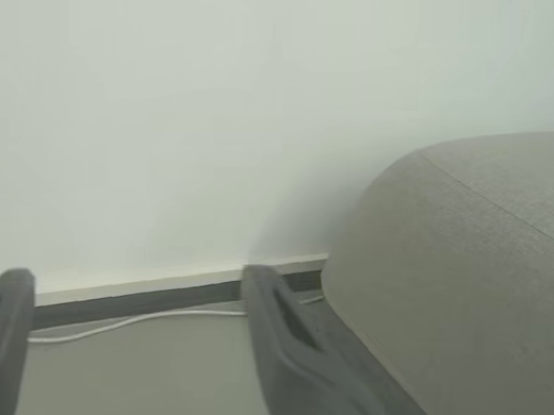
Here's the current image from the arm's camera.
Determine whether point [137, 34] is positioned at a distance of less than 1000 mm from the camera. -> yep
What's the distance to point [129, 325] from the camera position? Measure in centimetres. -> 72.8 cm
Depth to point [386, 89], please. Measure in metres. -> 0.757 m
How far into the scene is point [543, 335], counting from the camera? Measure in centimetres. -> 49.1 cm
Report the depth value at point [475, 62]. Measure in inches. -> 31.8 in
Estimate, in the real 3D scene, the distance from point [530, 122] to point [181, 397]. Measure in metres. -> 0.710 m
